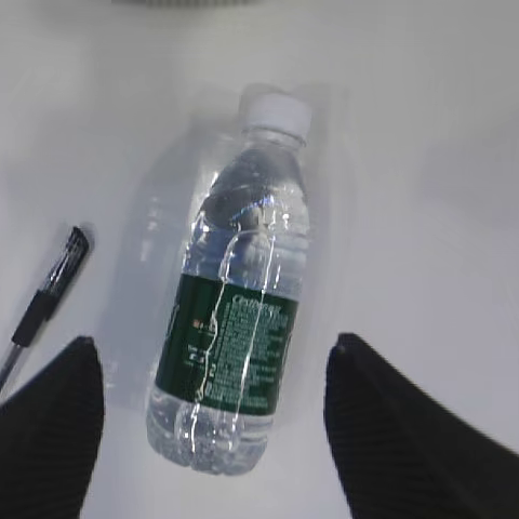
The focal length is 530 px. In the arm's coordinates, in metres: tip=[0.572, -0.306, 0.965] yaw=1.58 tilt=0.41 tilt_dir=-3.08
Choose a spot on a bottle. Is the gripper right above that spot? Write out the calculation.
Bottle: at (242, 314)
Going straight down, the gripper lands at: (212, 290)
Gap right in the image ≈ 0.014 m
Gap up in the image ≈ -0.010 m
Image right, in the arm's axes = (cos(yaw), sin(yaw)) = (cos(1.58), sin(1.58)) = (-0.009, 1.000)
Image up, in the arm's axes = (-sin(yaw), cos(yaw)) = (-1.000, -0.009)
Move = gap right × image right + gap up × image up = 0.014 × (-0.009, 1.000) + (-0.010) × (-1.000, -0.009) = (0.010, 0.014) m
Target = tip + move = (0.572, -0.306) + (0.010, 0.014) = (0.582, -0.292) m
Length of the move = √(0.010² + 0.014²) = 0.017 m
Lined up (within 0.02 m)? 0.017 < 0.02, so yes
